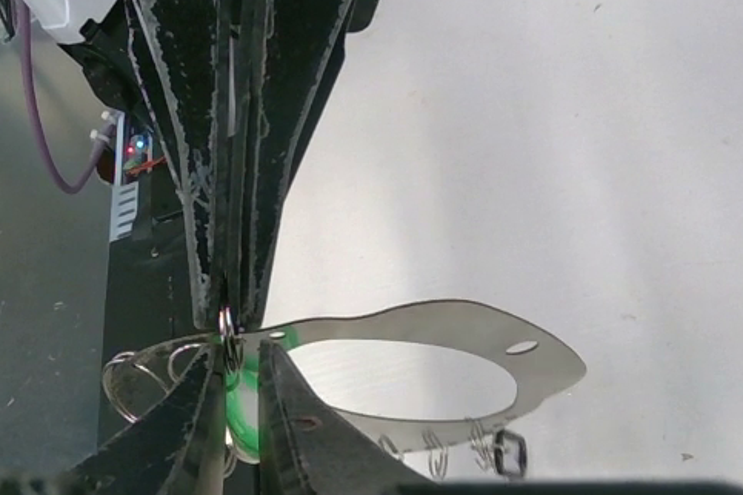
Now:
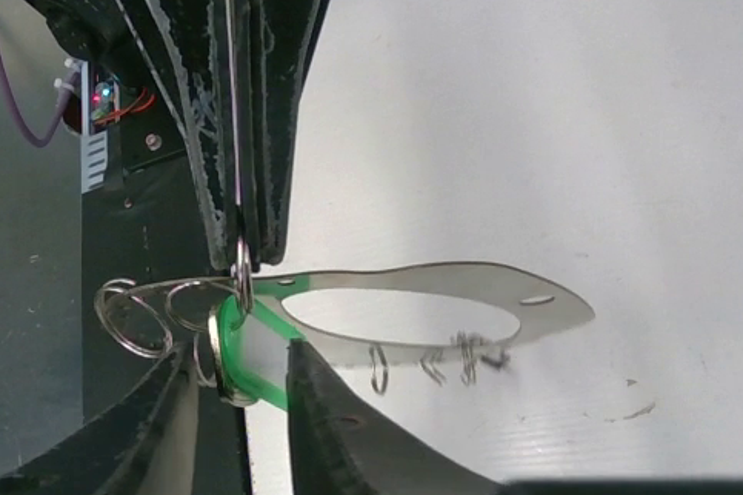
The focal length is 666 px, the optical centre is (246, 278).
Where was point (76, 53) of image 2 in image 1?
[111, 102]
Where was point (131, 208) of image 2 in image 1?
[157, 257]
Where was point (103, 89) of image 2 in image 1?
[138, 141]
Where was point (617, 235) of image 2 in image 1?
[666, 297]
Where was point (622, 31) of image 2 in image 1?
[666, 88]
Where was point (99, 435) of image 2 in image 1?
on the gripper
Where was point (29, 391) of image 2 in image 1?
[43, 440]
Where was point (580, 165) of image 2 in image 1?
[624, 222]
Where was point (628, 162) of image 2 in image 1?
[676, 220]
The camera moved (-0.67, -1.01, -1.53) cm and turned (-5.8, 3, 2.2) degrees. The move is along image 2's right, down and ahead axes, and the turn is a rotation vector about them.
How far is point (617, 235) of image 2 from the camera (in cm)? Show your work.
Same point in image 1: (666, 297)
Lens distortion: small
Without the rotation = (666, 297) rotated by (5.8, -3, -2.2) degrees = (619, 215)
Shift in y = 215 − 235 = -20 px
Pixels from centre = 215 − 278 = -63 px
Depth = (focal length × move down − pixels from centre × move ahead) / shift = (666 × (-1.01) − (-63) × (-1.53)) / (-20) = (-672.66 − 96.39) / (-20) = -769.05 / (-20) = 38.5 cm
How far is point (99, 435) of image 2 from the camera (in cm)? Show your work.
Same point in image 1: it moves with the camera, so can't triangulate
Depth by eye ≈ 9.2 cm
